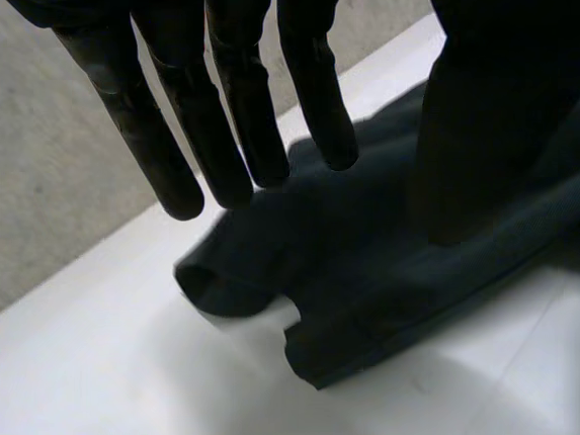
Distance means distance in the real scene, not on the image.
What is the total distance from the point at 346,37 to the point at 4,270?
671 mm

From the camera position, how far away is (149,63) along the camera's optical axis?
0.570 metres

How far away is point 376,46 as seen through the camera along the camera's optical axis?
80.0 cm

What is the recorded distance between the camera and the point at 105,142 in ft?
1.812

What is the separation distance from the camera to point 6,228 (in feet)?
1.644

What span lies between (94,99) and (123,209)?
153 mm

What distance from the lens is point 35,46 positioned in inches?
19.54

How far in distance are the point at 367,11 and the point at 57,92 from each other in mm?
573

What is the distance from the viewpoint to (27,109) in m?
0.499

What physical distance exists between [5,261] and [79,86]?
9.57 inches

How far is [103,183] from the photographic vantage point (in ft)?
1.825

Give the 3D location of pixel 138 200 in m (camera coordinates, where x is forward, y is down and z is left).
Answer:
(0.584, -0.024, 0.221)

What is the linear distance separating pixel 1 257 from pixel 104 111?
0.747 feet

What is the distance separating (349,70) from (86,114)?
0.464 metres

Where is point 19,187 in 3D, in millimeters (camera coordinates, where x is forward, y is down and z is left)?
(504, -37, 339)

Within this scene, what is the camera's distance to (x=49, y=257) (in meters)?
0.529

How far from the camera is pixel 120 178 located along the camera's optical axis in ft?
1.864

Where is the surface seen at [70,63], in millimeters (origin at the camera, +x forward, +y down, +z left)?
(518, -198, 282)
